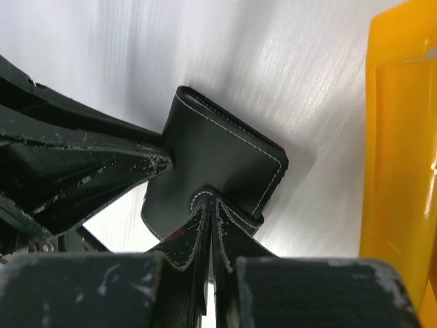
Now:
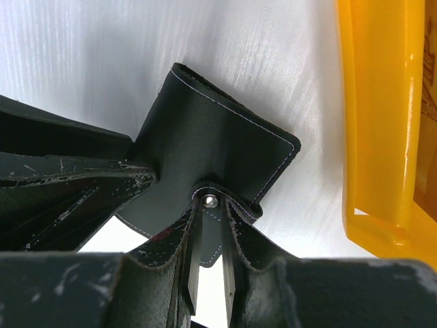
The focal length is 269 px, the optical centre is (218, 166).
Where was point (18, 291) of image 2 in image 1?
on the gripper
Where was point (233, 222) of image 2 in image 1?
on the gripper
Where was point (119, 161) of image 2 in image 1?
moved
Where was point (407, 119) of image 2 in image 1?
[421, 224]
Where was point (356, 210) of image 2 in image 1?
hidden
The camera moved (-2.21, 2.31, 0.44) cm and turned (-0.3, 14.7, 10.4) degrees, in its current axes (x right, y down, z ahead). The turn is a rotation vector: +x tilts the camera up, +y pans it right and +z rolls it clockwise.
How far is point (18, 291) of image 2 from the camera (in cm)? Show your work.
Match in image 1: it moves with the camera, so can't triangulate
Depth ≈ 3.1 cm
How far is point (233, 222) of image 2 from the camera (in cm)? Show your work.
Match in image 1: it moves with the camera, so can't triangulate
Depth ≈ 10.5 cm
